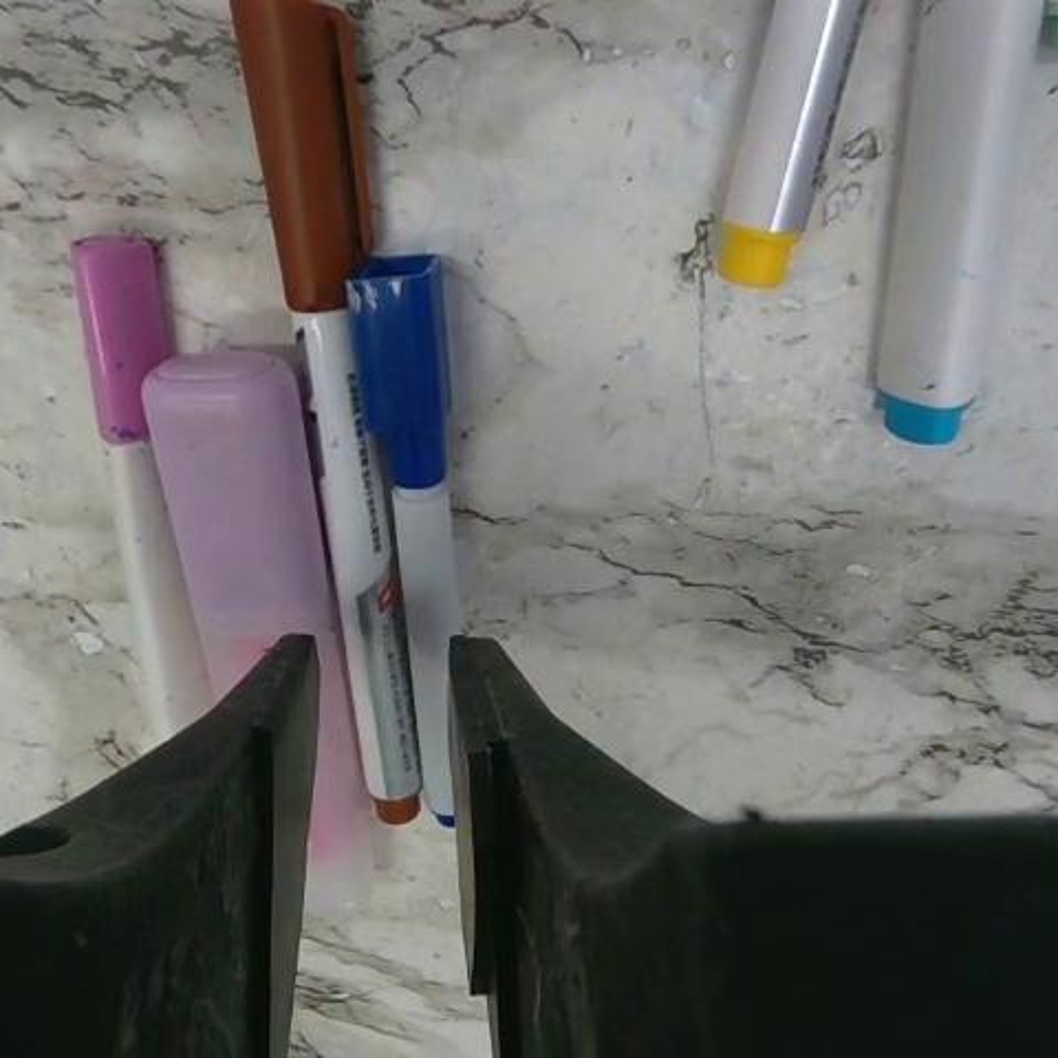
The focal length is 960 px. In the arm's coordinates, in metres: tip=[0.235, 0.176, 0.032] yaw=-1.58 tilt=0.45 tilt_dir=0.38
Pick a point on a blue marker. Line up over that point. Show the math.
Blue marker: pixel (400, 331)
Going straight down, the gripper lands at: (401, 615)
Error right in the picture ≈ 0.002 m
Error up in the picture ≈ 0.049 m
Picture right, in the arm's axes = (cos(yaw), sin(yaw)) = (cos(-1.58), sin(-1.58)) = (-0.009, -1.000)
Picture up, in the arm's axes = (-sin(yaw), cos(yaw)) = (1.000, -0.009)
Move = error right × picture right + error up × picture up = 0.002 × (-0.009, -1.000) + 0.049 × (1.000, -0.009) = (0.049, -0.002) m
Goal = tip + move = (0.235, 0.176) + (0.049, -0.002) = (0.284, 0.174) m
Length of the move = √(0.049² + (-0.002)²) = 0.049 m
Already lined up (within 0.02 m)? 0.049 ≥ 0.02, so no
